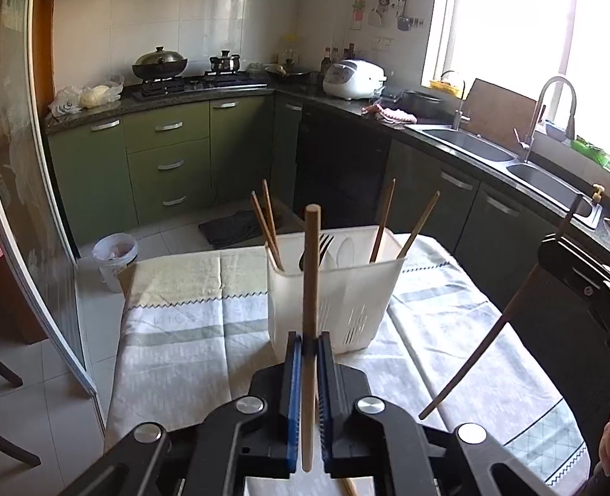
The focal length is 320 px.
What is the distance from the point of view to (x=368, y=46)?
173.0 cm

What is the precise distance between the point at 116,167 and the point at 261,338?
1488 millimetres

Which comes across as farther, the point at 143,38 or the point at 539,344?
the point at 143,38

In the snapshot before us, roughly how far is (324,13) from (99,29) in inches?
58.82

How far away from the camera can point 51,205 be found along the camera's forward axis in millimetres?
1213

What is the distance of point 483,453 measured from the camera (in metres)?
0.053

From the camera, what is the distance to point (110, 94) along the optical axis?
1.416m

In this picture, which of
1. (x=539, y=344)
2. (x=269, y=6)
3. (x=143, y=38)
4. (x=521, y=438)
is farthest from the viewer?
(x=269, y=6)

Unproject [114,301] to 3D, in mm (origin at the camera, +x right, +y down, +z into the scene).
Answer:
(-923, 250, 1362)

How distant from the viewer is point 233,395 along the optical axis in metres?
0.351

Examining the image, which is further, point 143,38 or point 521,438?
point 143,38

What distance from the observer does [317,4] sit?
1.845 meters

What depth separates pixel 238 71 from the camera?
6.243 ft

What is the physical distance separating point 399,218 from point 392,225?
5.9 cm

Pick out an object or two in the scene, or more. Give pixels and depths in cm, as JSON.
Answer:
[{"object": "holder", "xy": [336, 281], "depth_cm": 31.9}]

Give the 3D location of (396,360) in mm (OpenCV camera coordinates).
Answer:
(125, 152, 411)

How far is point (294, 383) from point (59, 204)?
1.845 m

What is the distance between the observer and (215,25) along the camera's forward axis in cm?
176.3
